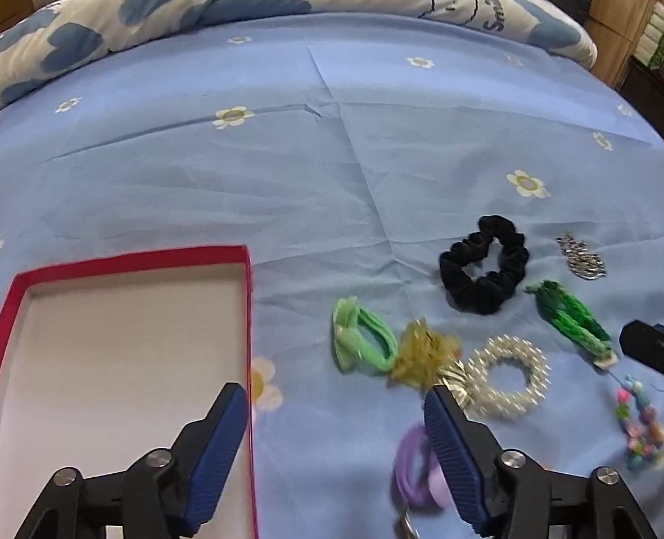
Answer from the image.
[request] Need the farther of the point at [440, 100] and the point at [244, 137] from the camera.
[reply] point at [440, 100]
[request] At what distance from the camera does the point at [377, 336] appear (centimeters)? Leave out the unit.
[reply] 21.4
[request] Depth estimate for the point at [177, 367], please. I need it in centimeters. Leave out the unit.
[reply] 19.3
[request] Let me know the depth of the point at [321, 208]. I need it in centimeters. Leave out the unit.
[reply] 27.8
[request] Give me the range from the camera to the point at [538, 123]. I need it in centimeters. Leave out the unit.
[reply] 42.5
[request] Tell me how far into the scene the point at [278, 17] sits, measured from the camera. I need it in centimeters. Leave out the unit.
[reply] 58.7
